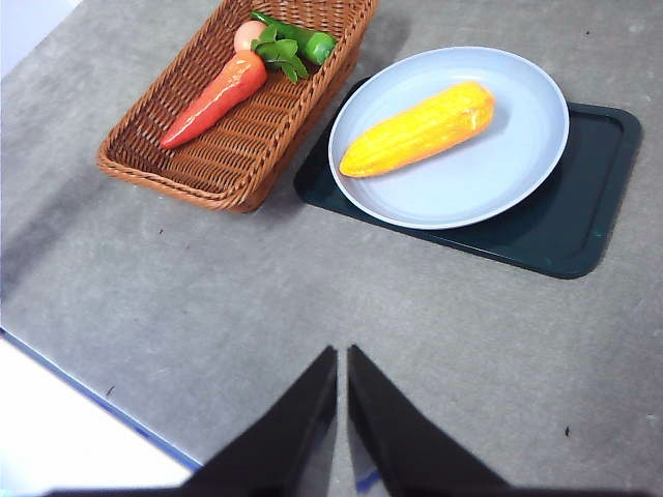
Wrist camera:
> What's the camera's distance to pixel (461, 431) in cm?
About 30.2 cm
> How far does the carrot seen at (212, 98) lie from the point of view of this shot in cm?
About 48.2 cm
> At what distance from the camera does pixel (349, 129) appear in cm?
About 43.5 cm
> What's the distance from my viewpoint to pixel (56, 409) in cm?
About 39.0 cm
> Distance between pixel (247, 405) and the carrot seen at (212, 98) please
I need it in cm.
About 30.8 cm
